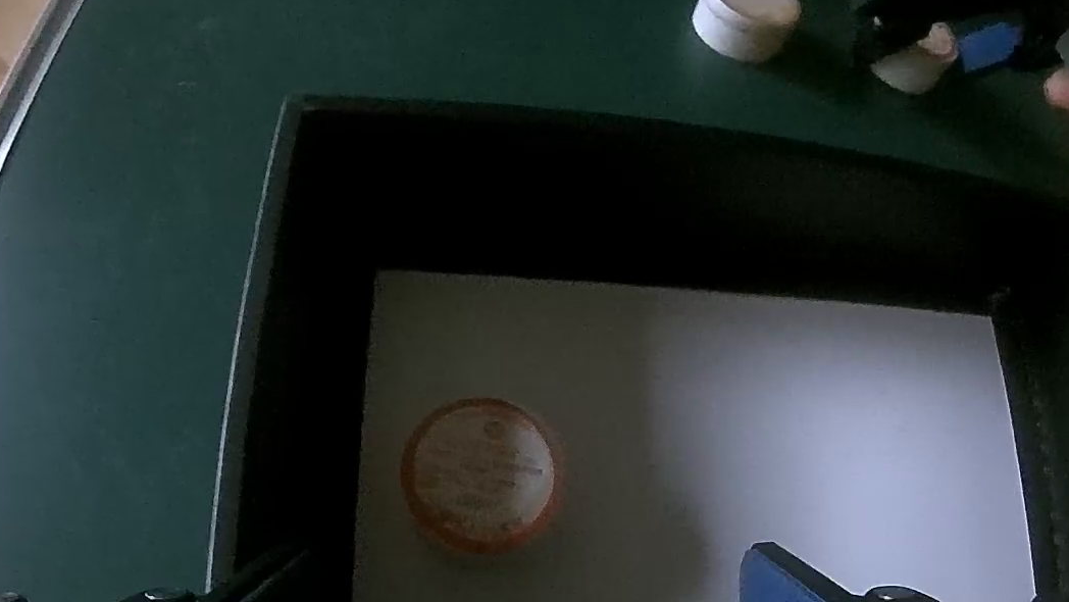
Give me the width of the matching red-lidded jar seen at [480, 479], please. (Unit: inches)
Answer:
I'd say 1.5 in.
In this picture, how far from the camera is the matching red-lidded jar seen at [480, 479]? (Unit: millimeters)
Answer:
176 mm.
